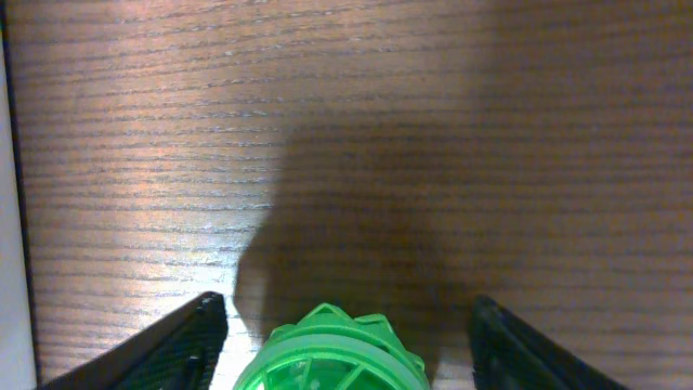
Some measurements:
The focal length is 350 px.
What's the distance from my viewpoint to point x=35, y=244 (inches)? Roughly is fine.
4 in
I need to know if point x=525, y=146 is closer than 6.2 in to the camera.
yes
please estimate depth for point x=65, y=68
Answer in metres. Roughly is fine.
0.11 m
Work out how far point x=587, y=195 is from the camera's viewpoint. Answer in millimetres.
91 mm
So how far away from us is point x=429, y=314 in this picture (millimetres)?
99 mm
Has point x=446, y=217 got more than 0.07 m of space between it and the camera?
yes
